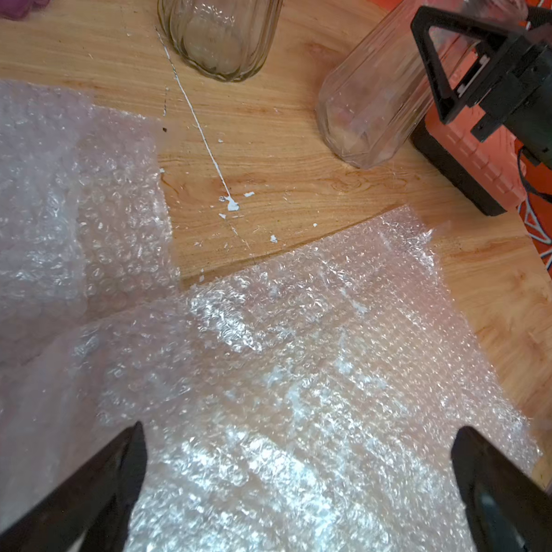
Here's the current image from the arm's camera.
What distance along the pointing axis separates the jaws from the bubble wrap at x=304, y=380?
About 11.0 cm, forward only.
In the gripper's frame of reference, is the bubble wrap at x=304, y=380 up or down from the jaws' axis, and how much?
It's 8.8 cm down.
